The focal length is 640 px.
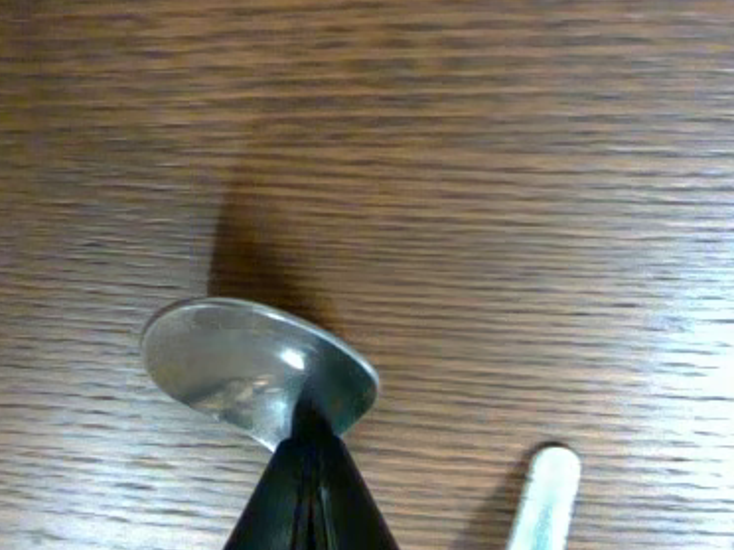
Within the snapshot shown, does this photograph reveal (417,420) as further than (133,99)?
Yes

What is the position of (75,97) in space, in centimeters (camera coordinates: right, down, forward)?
(-3.6, -2.2, 7.5)

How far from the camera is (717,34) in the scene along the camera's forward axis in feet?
0.238

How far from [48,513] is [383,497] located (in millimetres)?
57

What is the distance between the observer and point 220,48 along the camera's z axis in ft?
0.237

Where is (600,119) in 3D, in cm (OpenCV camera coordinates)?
(2.7, -1.8, 7.7)

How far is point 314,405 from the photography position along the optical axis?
91 mm

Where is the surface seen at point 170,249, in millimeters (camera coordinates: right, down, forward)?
(-26, -3, 84)

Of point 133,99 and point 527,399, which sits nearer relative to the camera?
point 133,99

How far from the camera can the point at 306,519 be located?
70 millimetres

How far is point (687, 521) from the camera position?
0.349ft

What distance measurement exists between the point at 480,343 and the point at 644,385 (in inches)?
0.96

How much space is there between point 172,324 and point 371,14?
0.048m

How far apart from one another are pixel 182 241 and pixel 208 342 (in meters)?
0.014

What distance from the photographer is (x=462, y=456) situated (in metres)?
0.100

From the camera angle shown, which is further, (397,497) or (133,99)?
(397,497)

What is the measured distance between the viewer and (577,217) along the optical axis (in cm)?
8.3

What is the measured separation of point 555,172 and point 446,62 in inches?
0.76

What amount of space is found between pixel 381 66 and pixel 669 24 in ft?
0.105

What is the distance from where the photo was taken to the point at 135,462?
101 millimetres

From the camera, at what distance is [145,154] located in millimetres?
78
